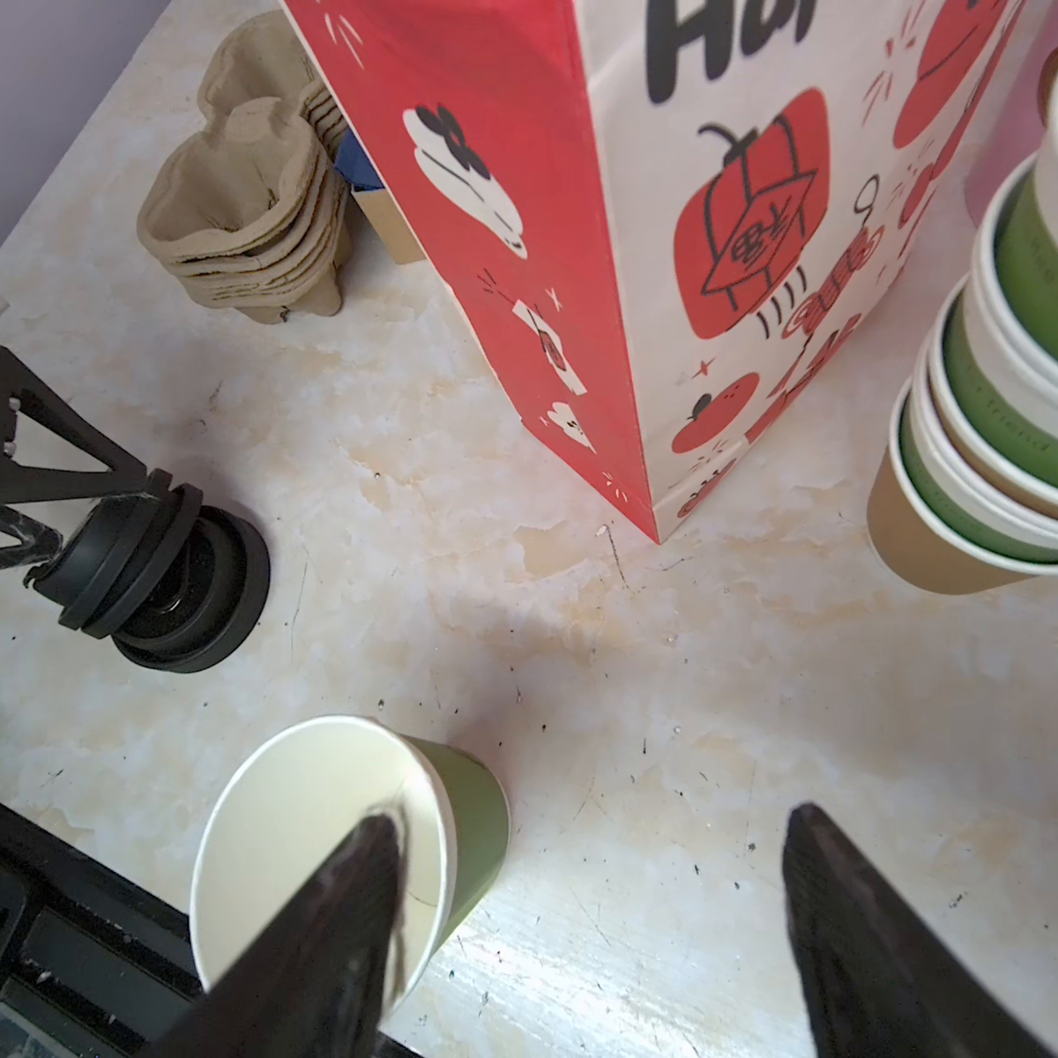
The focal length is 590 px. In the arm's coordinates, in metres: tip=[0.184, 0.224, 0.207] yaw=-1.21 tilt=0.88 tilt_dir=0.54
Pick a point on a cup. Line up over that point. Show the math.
Cup: pixel (339, 769)
Going straight down, the gripper lands at: (676, 791)
Gap right in the picture ≈ -0.108 m
Gap up in the picture ≈ 0.011 m
Picture right, in the arm's axes = (cos(yaw), sin(yaw)) = (cos(-1.21), sin(-1.21)) = (0.353, -0.936)
Picture up, in the arm's axes = (-sin(yaw), cos(yaw)) = (0.936, 0.353)
Move = gap right * picture right + gap up * picture up = -0.108 * (0.353, -0.936) + 0.011 * (0.936, 0.353) = (-0.028, 0.105) m
Goal = tip + move = (0.184, 0.224) + (-0.028, 0.105) = (0.156, 0.329) m
Distance to move = sqrt((-0.028)^2 + 0.105^2) = 0.109 m
Lined up to begin with (within 0.02 m)? 0.109 >= 0.02, so no
